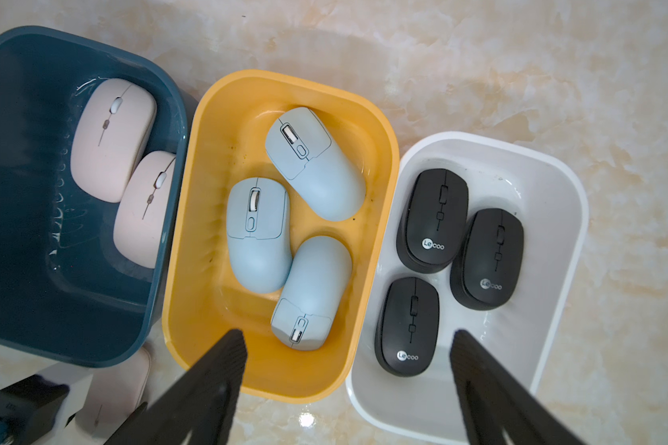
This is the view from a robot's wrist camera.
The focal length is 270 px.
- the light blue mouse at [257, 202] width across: 0.06 meters
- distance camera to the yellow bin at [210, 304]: 0.27 meters
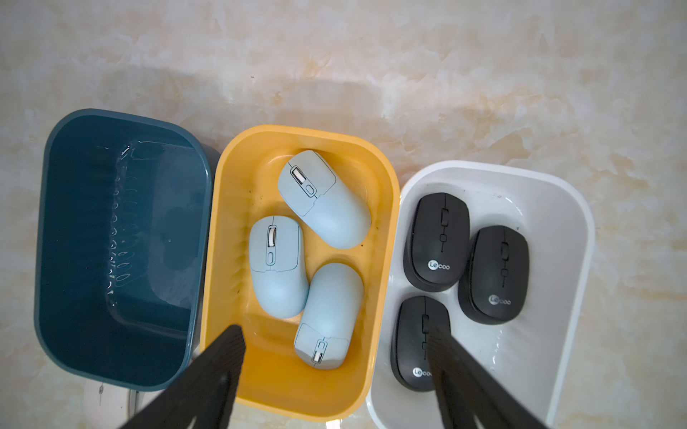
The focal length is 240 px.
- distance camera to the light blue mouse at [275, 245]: 0.25 meters
